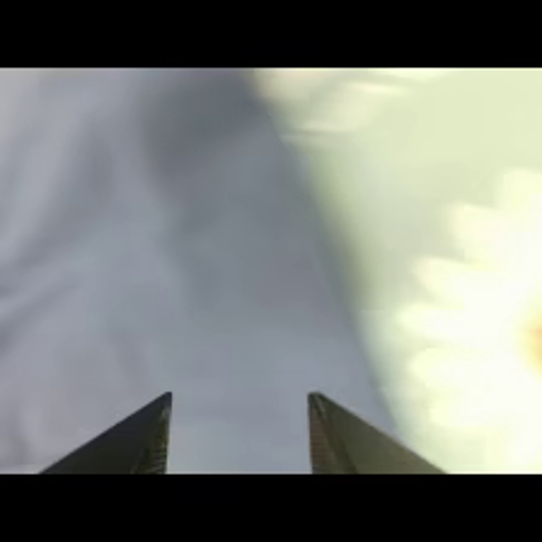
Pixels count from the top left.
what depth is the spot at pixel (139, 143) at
306 millimetres

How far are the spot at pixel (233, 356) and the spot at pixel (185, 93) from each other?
141 millimetres

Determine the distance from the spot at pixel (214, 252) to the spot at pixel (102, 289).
105 millimetres

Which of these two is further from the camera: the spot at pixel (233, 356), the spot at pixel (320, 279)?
The spot at pixel (233, 356)

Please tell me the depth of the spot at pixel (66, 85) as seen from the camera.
330 millimetres

